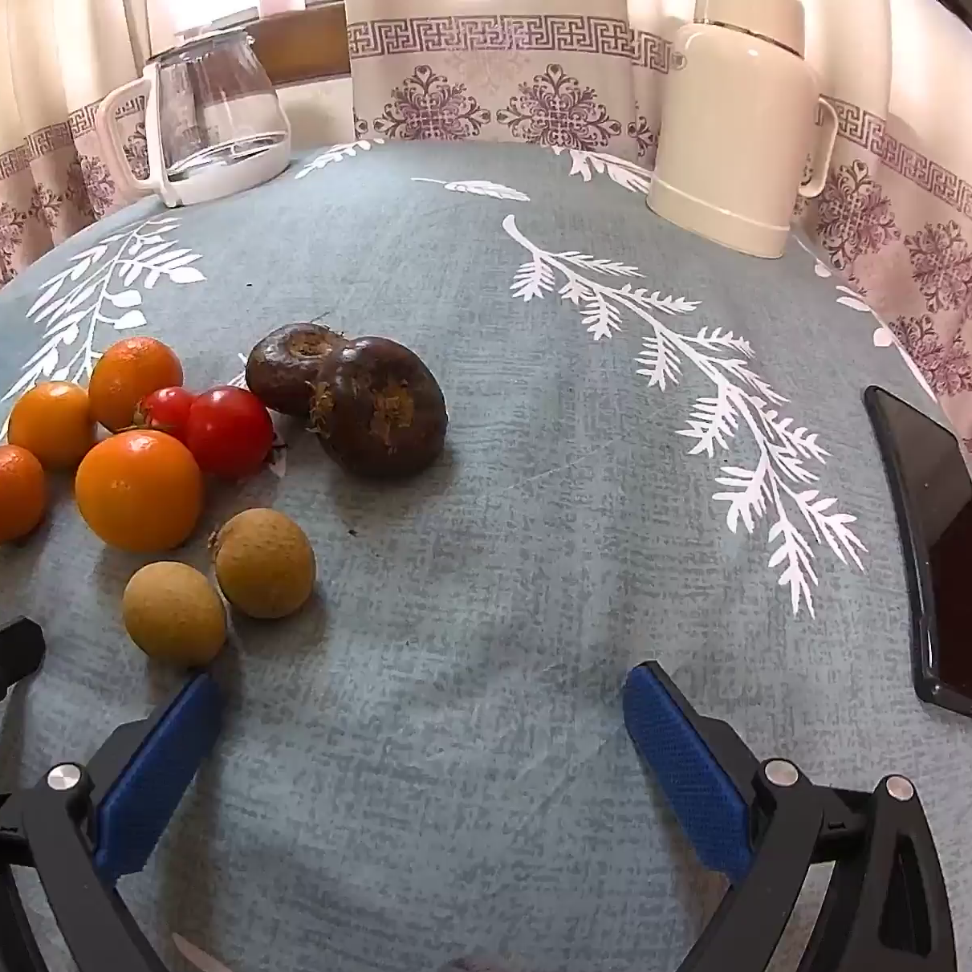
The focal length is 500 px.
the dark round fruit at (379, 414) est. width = 4.0 cm
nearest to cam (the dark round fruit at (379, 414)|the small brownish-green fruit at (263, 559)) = The small brownish-green fruit
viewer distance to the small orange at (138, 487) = 12.0 cm
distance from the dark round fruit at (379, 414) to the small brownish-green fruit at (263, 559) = 5.3 cm
